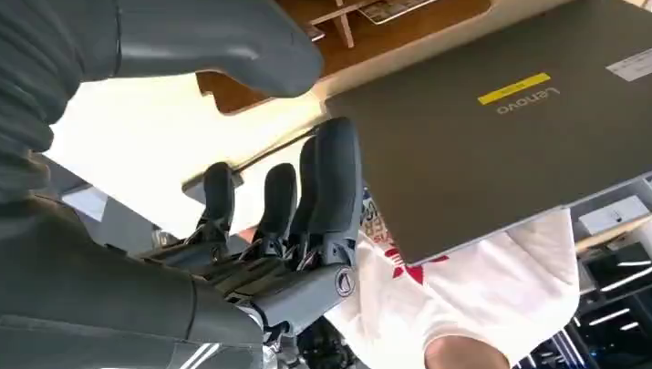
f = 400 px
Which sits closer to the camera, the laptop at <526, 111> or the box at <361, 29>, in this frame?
the box

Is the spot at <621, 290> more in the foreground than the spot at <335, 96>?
no

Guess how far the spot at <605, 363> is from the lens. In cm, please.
~470.4 centimeters

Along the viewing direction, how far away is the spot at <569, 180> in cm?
~31.0 centimeters

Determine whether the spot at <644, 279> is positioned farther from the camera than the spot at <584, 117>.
yes

